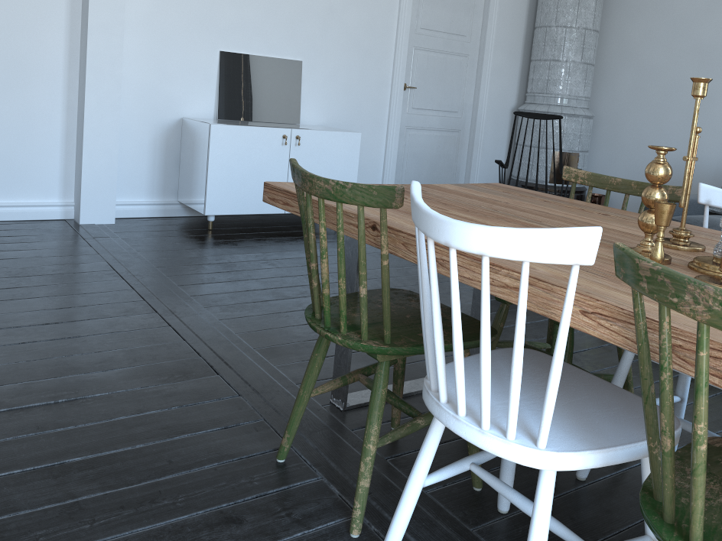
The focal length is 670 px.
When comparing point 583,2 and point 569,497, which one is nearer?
point 569,497

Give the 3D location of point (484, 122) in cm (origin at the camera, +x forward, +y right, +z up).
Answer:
(642, 120, 143)

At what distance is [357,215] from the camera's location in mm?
1638

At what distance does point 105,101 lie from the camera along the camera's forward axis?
4.28m

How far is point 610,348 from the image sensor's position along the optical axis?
3064 mm

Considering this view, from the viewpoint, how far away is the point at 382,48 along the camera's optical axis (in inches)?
220

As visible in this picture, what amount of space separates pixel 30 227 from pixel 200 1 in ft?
6.33

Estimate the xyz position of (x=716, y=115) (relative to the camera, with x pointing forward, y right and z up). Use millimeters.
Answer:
(5531, 2992, 1303)

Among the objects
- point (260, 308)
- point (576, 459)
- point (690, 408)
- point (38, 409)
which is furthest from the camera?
point (260, 308)

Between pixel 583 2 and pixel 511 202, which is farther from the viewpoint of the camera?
pixel 583 2

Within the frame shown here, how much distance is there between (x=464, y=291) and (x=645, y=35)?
3790mm

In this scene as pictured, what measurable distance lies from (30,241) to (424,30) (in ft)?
12.2

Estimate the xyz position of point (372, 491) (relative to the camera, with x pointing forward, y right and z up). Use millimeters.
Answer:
(1813, 31, -560)

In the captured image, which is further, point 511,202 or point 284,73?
point 284,73

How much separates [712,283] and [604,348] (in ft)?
6.15

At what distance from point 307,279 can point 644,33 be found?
432cm

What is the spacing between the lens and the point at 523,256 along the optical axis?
1063 mm

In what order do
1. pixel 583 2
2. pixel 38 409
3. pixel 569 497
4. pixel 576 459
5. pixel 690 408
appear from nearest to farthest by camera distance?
1. pixel 576 459
2. pixel 569 497
3. pixel 38 409
4. pixel 690 408
5. pixel 583 2

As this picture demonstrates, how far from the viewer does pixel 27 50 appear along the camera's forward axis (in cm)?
413

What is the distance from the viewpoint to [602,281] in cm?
121

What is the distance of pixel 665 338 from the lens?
3.04 ft

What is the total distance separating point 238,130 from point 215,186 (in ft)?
1.35

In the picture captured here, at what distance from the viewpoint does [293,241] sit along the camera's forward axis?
454 cm
